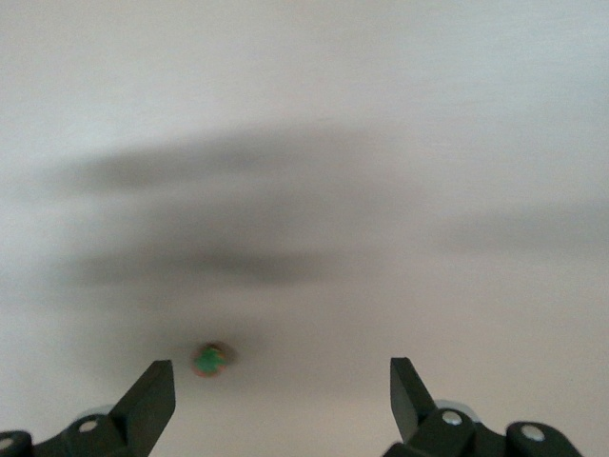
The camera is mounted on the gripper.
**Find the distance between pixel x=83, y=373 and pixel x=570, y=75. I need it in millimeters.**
Roughly 551 millimeters in a straight line.

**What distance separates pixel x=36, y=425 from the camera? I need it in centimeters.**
Pixel x=36, y=425 sits about 47.4 centimeters away.

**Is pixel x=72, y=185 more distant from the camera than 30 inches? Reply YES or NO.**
NO

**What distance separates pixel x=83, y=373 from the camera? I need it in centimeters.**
Maybe 43.0 centimeters.

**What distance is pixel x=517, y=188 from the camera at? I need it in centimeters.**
That's 27.6 centimeters.

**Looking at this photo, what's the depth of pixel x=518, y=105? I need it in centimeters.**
About 25.8 centimeters from the camera.

